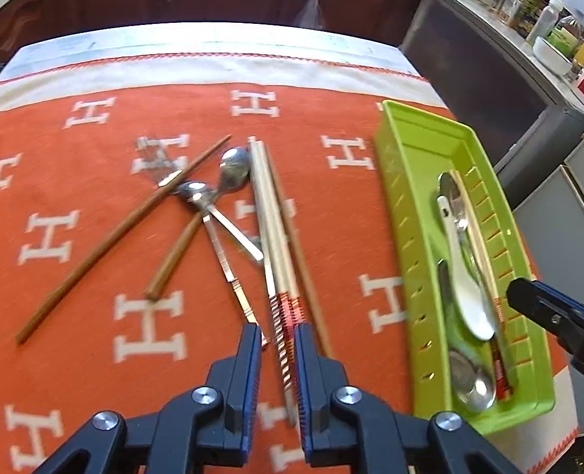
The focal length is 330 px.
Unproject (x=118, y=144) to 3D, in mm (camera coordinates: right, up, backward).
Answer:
(-155, 84, -258)

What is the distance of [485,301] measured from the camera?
0.242m

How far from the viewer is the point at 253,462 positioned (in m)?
0.160

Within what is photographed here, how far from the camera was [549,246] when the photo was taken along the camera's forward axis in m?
0.543

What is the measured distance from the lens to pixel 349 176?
0.293 m

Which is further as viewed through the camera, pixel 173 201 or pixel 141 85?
pixel 141 85

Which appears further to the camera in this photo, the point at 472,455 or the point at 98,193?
the point at 98,193

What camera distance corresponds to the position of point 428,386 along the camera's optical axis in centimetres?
18.4

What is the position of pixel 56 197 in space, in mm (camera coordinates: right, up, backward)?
(-192, 33, -217)

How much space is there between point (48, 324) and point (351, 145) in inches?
12.09

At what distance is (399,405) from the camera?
19.5cm

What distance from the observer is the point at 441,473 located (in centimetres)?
5.2

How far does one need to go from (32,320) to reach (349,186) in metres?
0.275

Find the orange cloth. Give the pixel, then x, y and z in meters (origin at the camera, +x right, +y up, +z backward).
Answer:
(48,164), at (-0.218, 0.067, -0.231)

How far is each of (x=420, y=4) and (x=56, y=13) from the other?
42.89 inches

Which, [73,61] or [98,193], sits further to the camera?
[73,61]

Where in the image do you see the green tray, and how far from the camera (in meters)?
(399, 186), 0.265 meters

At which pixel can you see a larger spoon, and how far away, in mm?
(234,170), 256 mm

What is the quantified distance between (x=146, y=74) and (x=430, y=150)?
336mm

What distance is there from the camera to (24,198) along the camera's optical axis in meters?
0.209
